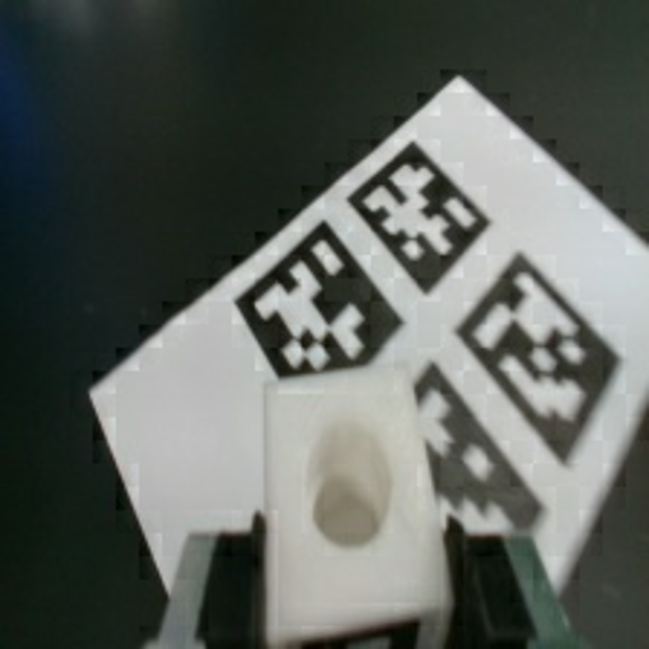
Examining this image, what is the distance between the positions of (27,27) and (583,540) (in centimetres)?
30.6

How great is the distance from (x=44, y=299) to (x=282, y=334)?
0.090m

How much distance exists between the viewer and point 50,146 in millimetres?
213

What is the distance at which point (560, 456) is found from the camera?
6.28 inches

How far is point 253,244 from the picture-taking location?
194 millimetres

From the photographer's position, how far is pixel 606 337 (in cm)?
18.5

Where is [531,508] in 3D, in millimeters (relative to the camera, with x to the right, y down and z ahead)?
(66, 35, 150)

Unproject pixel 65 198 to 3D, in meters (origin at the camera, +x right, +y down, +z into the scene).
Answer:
(-0.114, -0.029, 0.199)

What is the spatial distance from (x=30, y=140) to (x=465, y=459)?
0.208m

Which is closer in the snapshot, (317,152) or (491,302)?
(491,302)

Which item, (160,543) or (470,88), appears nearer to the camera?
(160,543)

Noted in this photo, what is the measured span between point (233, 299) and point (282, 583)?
0.354ft

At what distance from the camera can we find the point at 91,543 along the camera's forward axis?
13.6 centimetres

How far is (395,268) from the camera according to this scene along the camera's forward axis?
0.193 metres

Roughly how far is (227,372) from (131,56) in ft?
0.473

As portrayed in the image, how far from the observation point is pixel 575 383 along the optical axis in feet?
0.569

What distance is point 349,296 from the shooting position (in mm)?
184

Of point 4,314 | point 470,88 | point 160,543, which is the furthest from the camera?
point 470,88

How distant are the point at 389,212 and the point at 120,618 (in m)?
0.139

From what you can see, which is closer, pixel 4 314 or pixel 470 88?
pixel 4 314

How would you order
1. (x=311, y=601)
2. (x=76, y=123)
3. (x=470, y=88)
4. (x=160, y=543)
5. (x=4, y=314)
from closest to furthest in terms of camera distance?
(x=311, y=601) < (x=160, y=543) < (x=4, y=314) < (x=76, y=123) < (x=470, y=88)

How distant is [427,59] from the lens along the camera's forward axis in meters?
0.270

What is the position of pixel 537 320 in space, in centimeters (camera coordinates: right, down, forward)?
(8.4, 0.0, 18.6)
